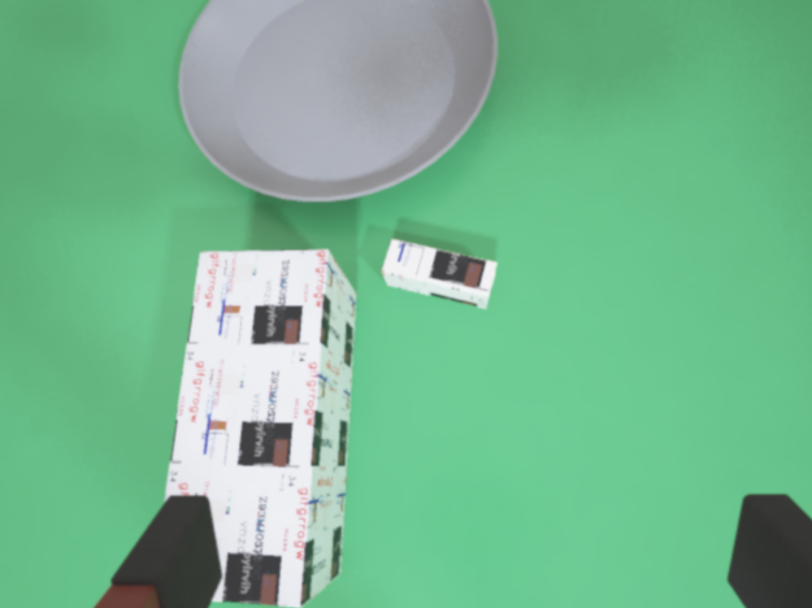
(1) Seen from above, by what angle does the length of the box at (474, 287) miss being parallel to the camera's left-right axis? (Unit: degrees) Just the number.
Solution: 16
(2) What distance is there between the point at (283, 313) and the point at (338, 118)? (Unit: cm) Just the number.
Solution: 20
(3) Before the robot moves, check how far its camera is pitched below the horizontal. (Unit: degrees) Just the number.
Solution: 72
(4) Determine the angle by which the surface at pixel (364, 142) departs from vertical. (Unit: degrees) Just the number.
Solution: 90
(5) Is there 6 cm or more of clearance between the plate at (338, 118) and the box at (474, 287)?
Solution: nope
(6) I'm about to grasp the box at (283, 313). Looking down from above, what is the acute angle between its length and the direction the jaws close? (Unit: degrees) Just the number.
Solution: 88
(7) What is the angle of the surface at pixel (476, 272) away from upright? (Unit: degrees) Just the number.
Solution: 90
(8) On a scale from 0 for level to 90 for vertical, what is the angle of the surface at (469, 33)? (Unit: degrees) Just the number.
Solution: 43
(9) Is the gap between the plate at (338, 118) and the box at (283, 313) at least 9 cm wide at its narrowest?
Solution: nope
